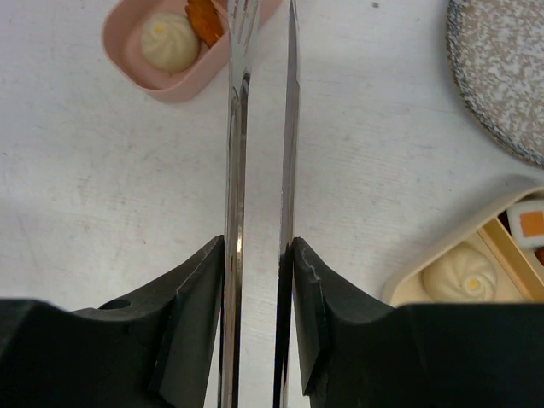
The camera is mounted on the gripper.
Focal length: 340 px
Tell me if the spot at (138, 159) is beyond 7 inches from the camera.
[A] No
[B] Yes
-> B
Please compute the straight-line distance between the spot at (138, 159) and the spot at (160, 82).
[A] 4.9 inches
[B] 3.3 inches
[C] 2.2 inches
[D] 7.3 inches
-> B
the depth at the spot at (450, 78)?
[A] 12.8 inches
[B] 21.7 inches
-> A
distance camera the spot at (367, 147)
[A] 6.4 inches
[B] 12.9 inches
-> B
How far would I have to move to get from the spot at (104, 132) to the spot at (450, 78) in a straight line?
[A] 14.0 inches
[B] 8.0 inches
-> A
So how far away from us is the spot at (452, 221) in this picture?
[A] 12.5 inches
[B] 5.2 inches
[C] 8.1 inches
[D] 19.4 inches
-> A
Range to the spot at (104, 132)?
[A] 8.1 inches
[B] 2.7 inches
[C] 4.7 inches
[D] 14.0 inches
-> D
